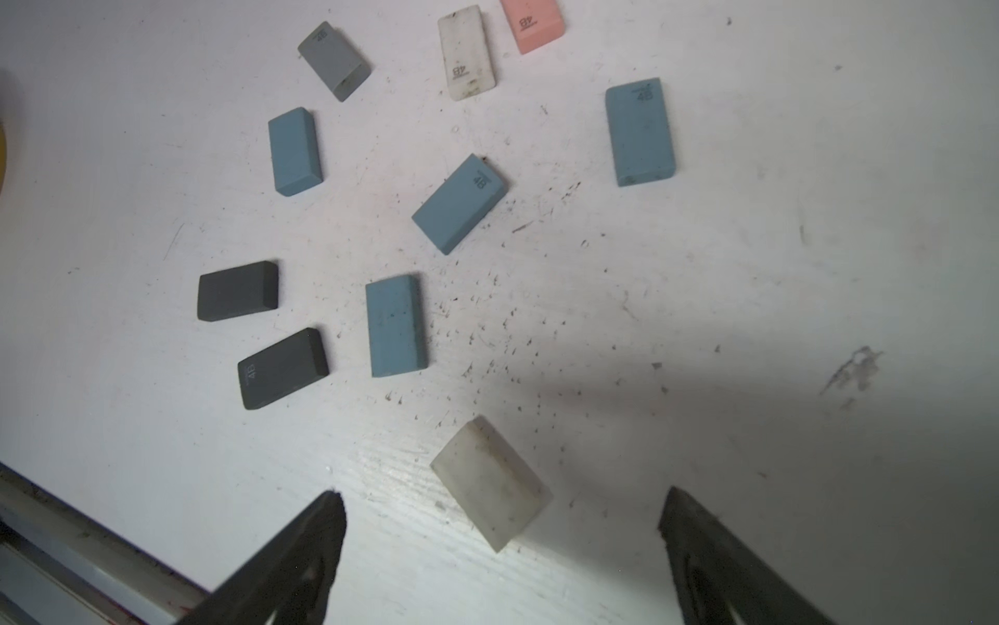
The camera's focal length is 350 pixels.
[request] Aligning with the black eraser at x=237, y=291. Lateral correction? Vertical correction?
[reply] Left by 14.7 cm, up by 1.0 cm.
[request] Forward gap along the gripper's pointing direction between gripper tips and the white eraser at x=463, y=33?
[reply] 17.1 cm.
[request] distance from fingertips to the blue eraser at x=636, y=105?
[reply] 16.8 cm.
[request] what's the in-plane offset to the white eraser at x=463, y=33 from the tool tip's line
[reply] Left by 2.3 cm, up by 12.8 cm.
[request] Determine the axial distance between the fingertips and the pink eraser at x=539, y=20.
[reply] 16.4 cm.
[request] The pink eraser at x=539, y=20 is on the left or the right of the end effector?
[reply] Right.
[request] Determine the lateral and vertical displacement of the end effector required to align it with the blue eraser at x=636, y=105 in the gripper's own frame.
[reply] Right by 6.2 cm, up by 9.4 cm.
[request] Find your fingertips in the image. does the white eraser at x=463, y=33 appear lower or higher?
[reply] Higher.
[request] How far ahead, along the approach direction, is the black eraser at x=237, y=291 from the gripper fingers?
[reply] 11.2 cm.
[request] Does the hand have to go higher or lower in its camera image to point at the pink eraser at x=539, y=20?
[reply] Up.
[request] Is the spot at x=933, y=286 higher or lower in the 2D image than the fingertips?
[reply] Higher.
